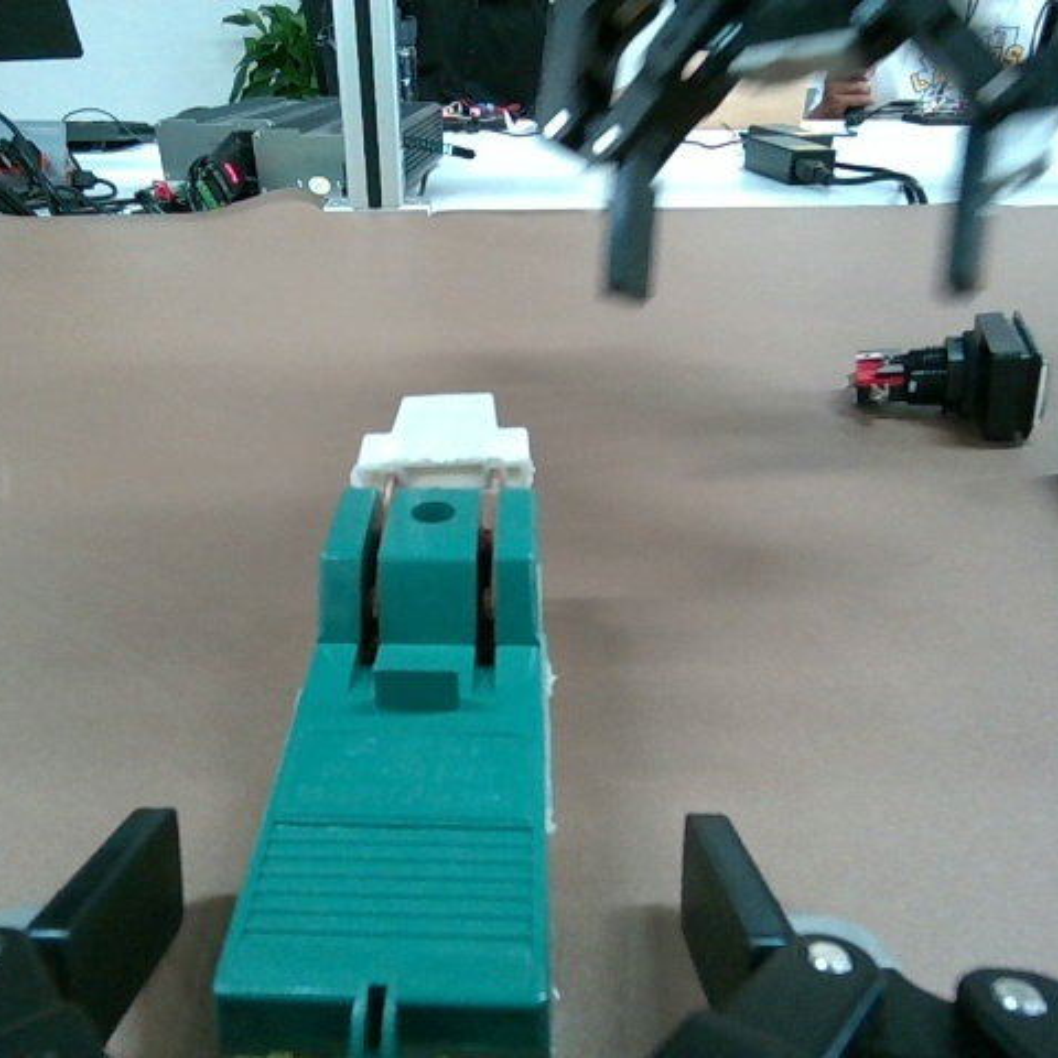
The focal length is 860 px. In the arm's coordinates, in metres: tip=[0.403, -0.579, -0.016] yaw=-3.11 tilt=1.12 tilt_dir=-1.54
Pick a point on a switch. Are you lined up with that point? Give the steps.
Switch: pixel (424, 750)
Spot straight below the gripper: (431, 861)
Gap right in the image ≈ 0.001 m
Gap up in the image ≈ -0.010 m (measured parallel to the ground, though from here the point appears above the landing spot)
Image right, in the arm's axes = (cos(yaw), sin(yaw)) = (cos(-3.11), sin(-3.11)) = (-1.000, -0.032)
Image up, in the arm's axes = (-sin(yaw), cos(yaw)) = (0.032, -1.000)
Move = gap right · image right + gap up · image up = 0.001 · (-1.000, -0.032) + (-0.010) · (0.032, -1.000) = (-0.001, 0.010) m
New position = tip + move = (0.403, -0.579) + (-0.001, 0.010) = (0.402, -0.569) m
Length of the move = √((-0.001)² + 0.010²) = 0.010 m
Lined up (within 0.02 m)? 0.010 < 0.02, so yes
